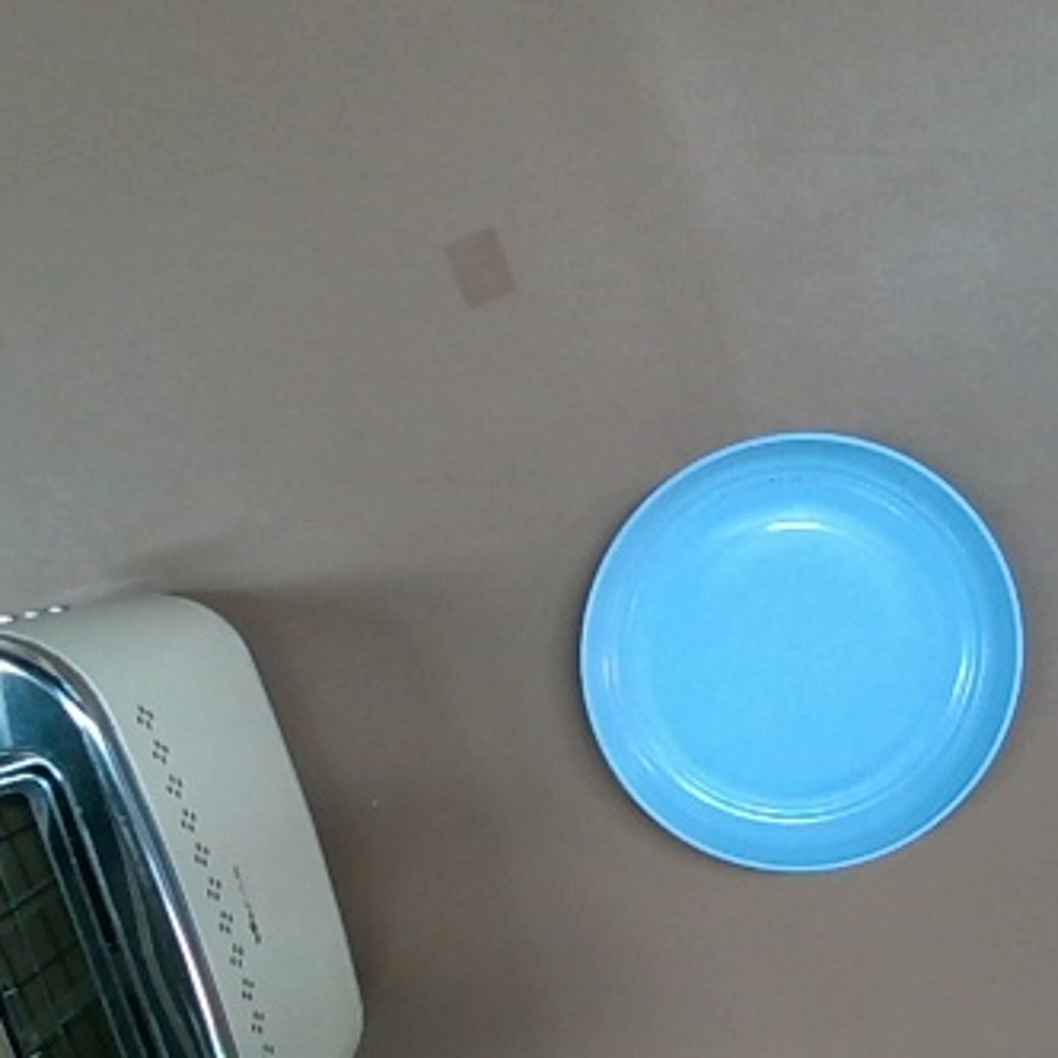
Do you know how wide the blue plate at pixel <804, 648> is? Give it in centimetres. Tell me briefly.

About 19.8 centimeters.

Which is further off, the blue plate at pixel <804, 648> or the toaster at pixel <68, 782>? Tell me briefly.

I'd go with the blue plate.

